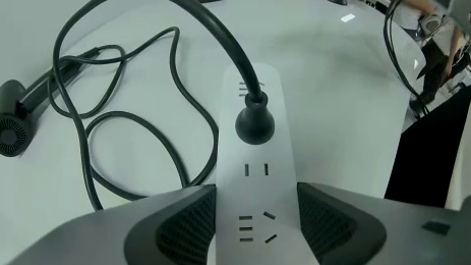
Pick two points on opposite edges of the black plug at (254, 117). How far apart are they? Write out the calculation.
Real size ≈ 2.4 cm
Opposite edges: (237, 117), (273, 117)
Size in pixels = 273 - 237 = 36 px
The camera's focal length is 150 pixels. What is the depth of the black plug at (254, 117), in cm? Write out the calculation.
Depth = focal length × real size / size in pixels = 150 × 2.4 / 36 = 10.0 cm
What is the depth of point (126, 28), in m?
0.210
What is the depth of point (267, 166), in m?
0.098
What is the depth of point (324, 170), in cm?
12.5
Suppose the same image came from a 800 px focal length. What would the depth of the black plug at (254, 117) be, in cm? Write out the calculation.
Depth = focal length × real size / size in pixels = 800 × 2.4 / 36 = 53.3 cm
